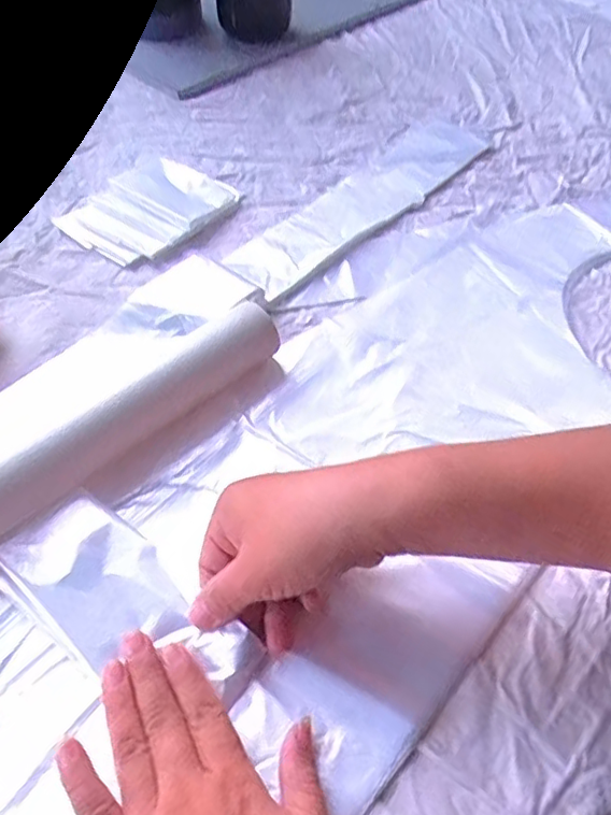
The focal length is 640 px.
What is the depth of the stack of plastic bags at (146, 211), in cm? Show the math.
Endpoints: (53, 221), (240, 195)
Actual span ≈ 15.5 cm
Span in pixels = √((240 - 53)² + (221 - 195)²) = 189 px
Distance = focal length × actual span / span in pixels = 640 × 15.5 / 189 = 52.5 cm
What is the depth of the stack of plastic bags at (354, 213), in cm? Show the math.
Endpoints: (249, 282), (466, 129)
Actual span ≈ 22.8 cm
Span in pixels = √((466 - 249)² + (282 - 129)²) = 266 px
Distance = focal length × actual span / span in pixels = 640 × 22.8 / 266 = 54.9 cm
